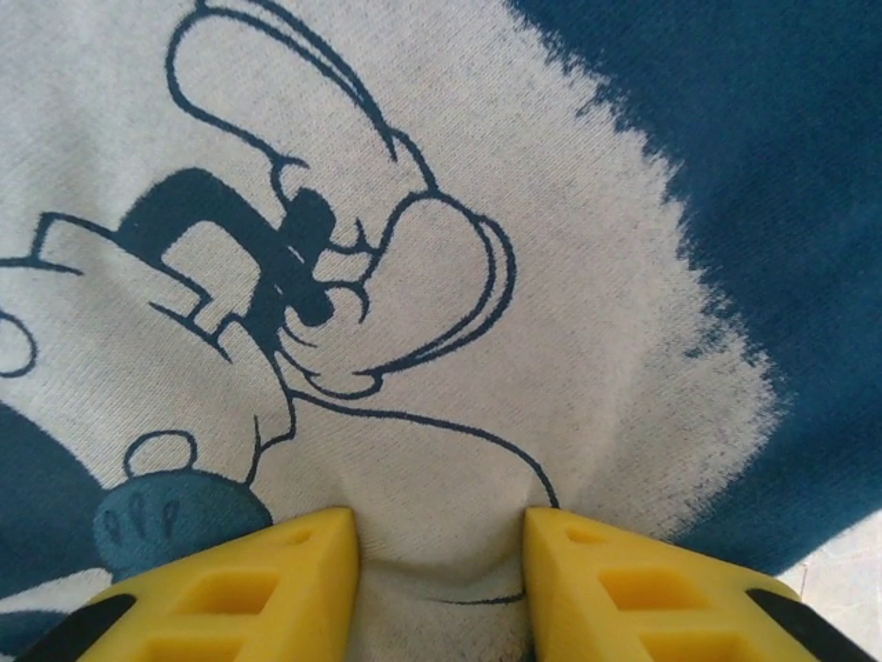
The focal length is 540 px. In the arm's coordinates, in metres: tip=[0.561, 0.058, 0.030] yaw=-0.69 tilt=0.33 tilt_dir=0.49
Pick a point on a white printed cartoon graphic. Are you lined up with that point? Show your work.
White printed cartoon graphic: at (415, 290)
Spot straight below the gripper: (437, 537)
Error right in the image ≈ -0.004 m
Error up in the image ≈ 0.043 m
Image right, in the arm's axes = (cos(yaw), sin(yaw)) = (cos(-0.69), sin(-0.69)) = (0.771, -0.637)
Image up, in the arm's axes = (-sin(yaw), cos(yaw)) = (0.637, 0.771)
Move = error right · image right + error up · image up = -0.004 · (0.771, -0.637) + 0.043 · (0.637, 0.771) = (0.024, 0.036) m
New position = tip + move = (0.561, 0.058) + (0.024, 0.036) = (0.585, 0.094) m
Distance to move = √(0.024² + 0.036²) = 0.043 m
Lined up (within 0.02 m)? 0.043 ≥ 0.02, so no
